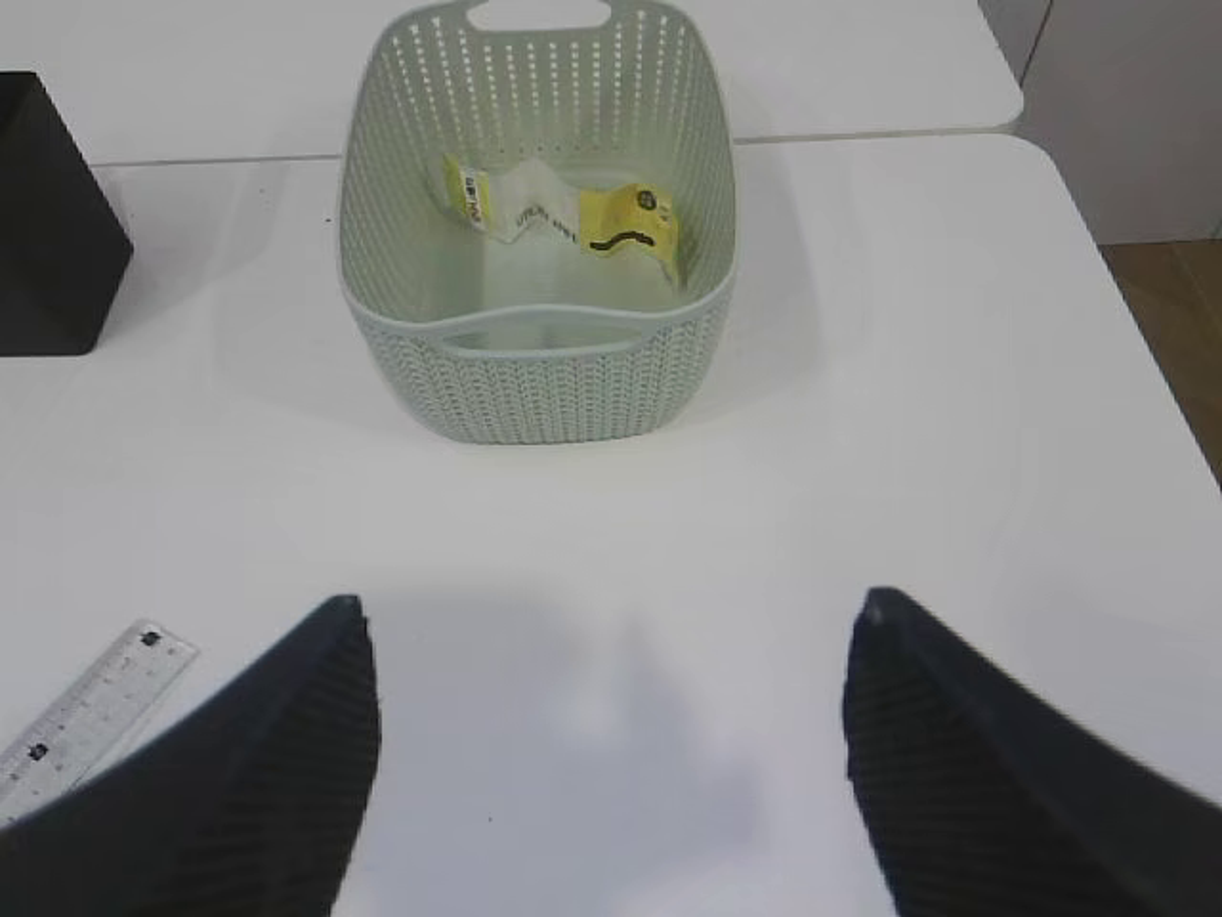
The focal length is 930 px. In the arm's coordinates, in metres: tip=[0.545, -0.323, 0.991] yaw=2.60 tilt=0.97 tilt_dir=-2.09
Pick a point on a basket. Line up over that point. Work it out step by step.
Basket: pixel (537, 383)
Going straight down, the gripper lands at: (619, 846)
Offset right in the picture ~ -0.027 m
Offset up in the picture ~ 0.156 m
Picture right, in the arm's axes = (cos(yaw), sin(yaw)) = (cos(2.60), sin(2.60)) = (-0.857, 0.516)
Picture up, in the arm's axes = (-sin(yaw), cos(yaw)) = (-0.516, -0.857)
Move = offset right * picture right + offset up * picture up = -0.027 * (-0.857, 0.516) + 0.156 * (-0.516, -0.857) = (-0.057, -0.148) m
Target = tip + move = (0.545, -0.323) + (-0.057, -0.148) = (0.488, -0.471) m
Distance to move = sqrt((-0.057)**2 + (-0.148)**2) = 0.159 m
Already lined up (within 0.02 m)? 0.159 >= 0.02, so no
